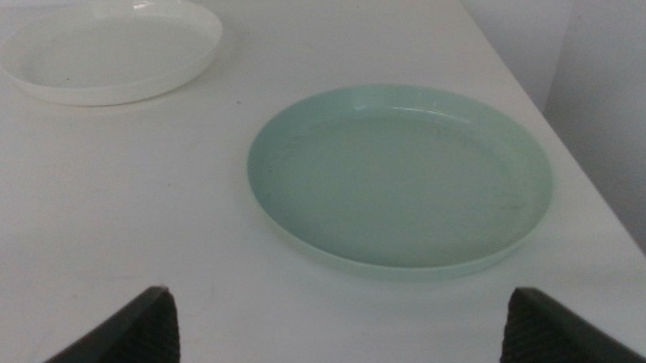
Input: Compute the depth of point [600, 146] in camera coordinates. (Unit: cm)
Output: About 58.8 centimetres.
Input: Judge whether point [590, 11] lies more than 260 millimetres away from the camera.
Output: Yes.
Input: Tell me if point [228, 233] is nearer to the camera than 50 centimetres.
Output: Yes.
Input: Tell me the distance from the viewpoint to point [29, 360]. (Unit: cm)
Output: About 25.3 centimetres.
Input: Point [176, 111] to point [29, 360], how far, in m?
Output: About 0.211 metres.
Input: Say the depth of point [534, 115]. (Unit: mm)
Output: About 409 millimetres.
